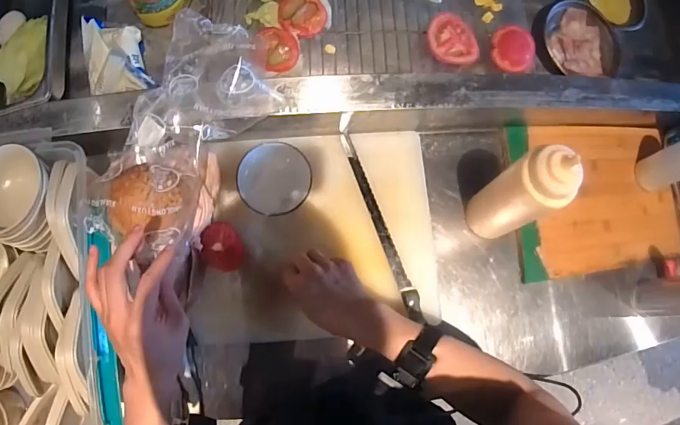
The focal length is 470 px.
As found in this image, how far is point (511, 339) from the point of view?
62.4 centimetres

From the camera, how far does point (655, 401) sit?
132.8 centimetres

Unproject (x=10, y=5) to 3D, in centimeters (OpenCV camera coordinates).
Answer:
(-58.3, -34.9, 60.2)

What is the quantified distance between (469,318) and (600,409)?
3.665 feet

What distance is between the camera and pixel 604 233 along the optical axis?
644 mm

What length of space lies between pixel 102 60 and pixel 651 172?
35.15 inches

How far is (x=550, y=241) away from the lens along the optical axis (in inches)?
25.04

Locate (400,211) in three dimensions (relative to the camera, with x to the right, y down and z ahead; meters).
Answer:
(0.083, -0.002, 0.642)

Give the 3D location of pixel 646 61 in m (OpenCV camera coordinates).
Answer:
(0.581, -0.284, 0.715)

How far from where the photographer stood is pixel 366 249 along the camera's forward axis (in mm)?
622

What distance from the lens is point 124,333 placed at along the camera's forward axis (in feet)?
1.15

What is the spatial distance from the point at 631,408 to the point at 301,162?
1.50 meters

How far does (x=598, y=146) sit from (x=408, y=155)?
0.33 meters

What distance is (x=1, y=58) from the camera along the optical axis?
0.55 m

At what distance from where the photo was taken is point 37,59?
1.800 ft

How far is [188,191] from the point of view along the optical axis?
530 millimetres

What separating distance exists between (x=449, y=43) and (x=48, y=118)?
22.03 inches
